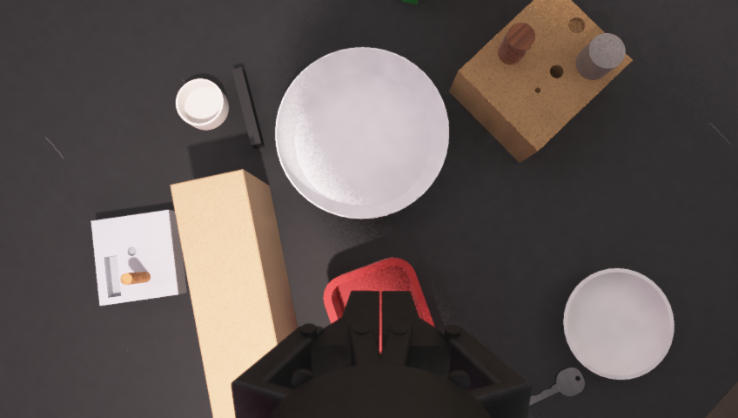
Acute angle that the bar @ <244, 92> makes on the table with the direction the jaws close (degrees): 75
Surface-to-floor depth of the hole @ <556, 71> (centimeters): 2
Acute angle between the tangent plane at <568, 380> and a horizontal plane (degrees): 0
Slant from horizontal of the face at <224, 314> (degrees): 0
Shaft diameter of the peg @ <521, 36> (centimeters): 2
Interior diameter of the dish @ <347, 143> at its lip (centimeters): 14
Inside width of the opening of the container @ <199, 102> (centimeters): 4
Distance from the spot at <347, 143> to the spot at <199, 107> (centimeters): 13
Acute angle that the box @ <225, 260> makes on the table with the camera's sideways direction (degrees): 78
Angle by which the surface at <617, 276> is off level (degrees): 54
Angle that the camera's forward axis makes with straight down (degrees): 5
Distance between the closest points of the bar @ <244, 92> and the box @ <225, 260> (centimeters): 3
